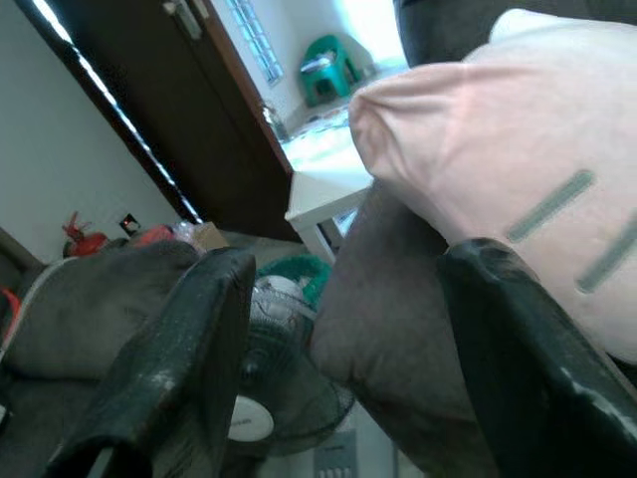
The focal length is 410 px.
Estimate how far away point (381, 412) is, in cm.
40.3
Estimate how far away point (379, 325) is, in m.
0.380
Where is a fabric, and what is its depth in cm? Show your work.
Location: (96, 301)
Edges: (32, 376), (139, 248)
Apparent span = √((139 − 32)² + (376 − 248)²) = 167 px
Real span ≈ 34.3 cm
Distance = focal length × real span ÷ apparent span = 410 × 34.3 ÷ 167 = 84.2 cm
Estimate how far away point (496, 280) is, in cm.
7.5
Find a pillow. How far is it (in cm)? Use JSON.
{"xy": [508, 144], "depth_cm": 29.4}
